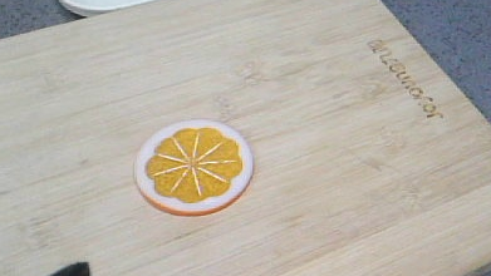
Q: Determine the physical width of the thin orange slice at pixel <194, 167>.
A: 0.057 m.
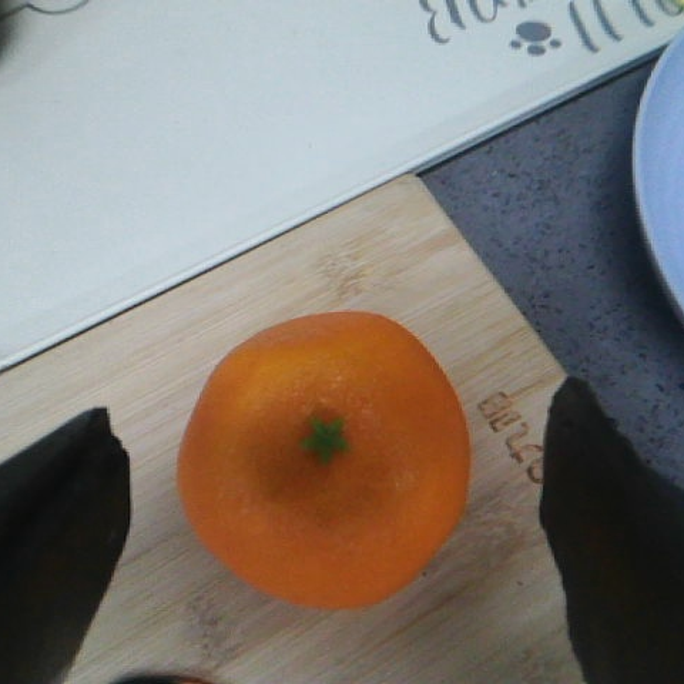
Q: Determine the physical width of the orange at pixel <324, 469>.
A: 0.071 m.
